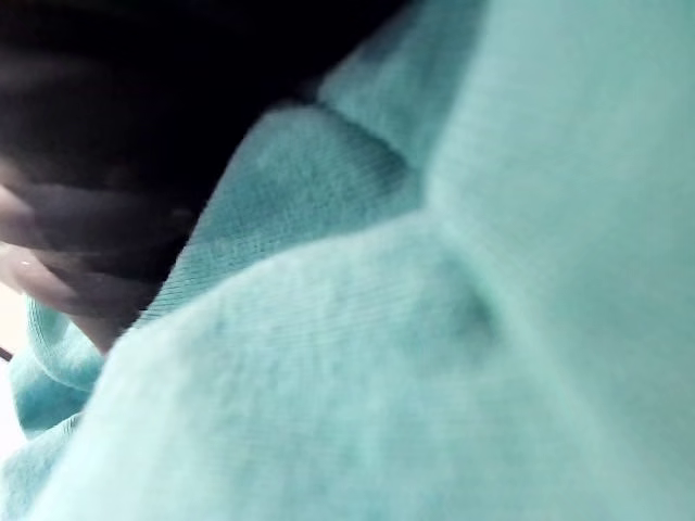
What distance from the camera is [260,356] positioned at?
0.136 ft

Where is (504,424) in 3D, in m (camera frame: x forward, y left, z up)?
(0.032, -0.016, -0.015)

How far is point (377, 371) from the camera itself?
1.48 inches

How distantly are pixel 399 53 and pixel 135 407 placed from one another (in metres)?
0.06

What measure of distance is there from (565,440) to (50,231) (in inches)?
3.51

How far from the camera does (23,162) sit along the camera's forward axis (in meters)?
0.06

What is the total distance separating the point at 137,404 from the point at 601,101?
6.0 cm

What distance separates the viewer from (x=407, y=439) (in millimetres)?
33

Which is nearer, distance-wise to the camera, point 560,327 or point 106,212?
point 560,327

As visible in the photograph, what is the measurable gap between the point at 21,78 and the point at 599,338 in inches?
3.14

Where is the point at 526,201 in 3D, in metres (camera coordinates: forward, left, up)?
(0.035, -0.020, 0.008)

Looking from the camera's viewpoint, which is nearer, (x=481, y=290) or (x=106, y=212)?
(x=481, y=290)

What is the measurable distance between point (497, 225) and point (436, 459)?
0.084 ft

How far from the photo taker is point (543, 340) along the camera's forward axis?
0.03 m

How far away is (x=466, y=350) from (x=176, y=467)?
3.4cm

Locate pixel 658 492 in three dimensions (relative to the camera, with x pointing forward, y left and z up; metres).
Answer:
(0.026, -0.026, -0.018)

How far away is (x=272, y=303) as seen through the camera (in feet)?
0.14

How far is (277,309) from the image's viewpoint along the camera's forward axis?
44 millimetres

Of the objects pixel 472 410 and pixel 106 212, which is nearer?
pixel 472 410

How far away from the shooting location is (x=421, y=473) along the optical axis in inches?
1.22

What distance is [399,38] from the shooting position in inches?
1.68
